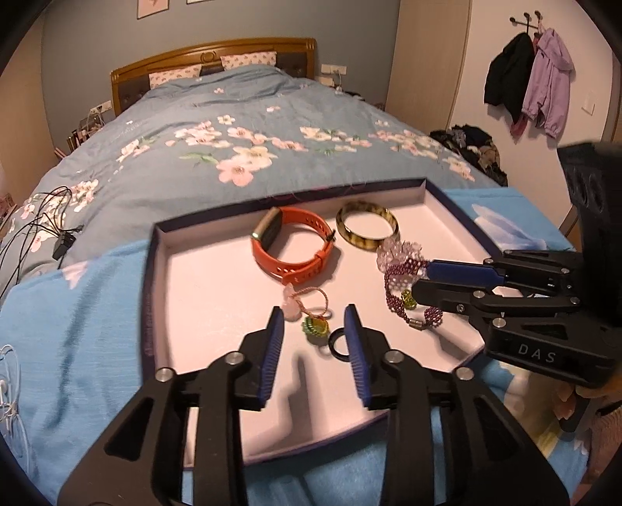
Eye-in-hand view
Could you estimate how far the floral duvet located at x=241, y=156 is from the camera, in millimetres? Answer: 436 millimetres
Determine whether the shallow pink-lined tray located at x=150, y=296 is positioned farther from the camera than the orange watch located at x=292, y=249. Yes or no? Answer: no
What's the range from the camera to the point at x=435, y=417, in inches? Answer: 4.5 inches
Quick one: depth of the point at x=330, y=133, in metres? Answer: 0.710 metres
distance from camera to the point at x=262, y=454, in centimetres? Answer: 9.2 centimetres
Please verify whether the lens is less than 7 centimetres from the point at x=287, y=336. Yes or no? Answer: no
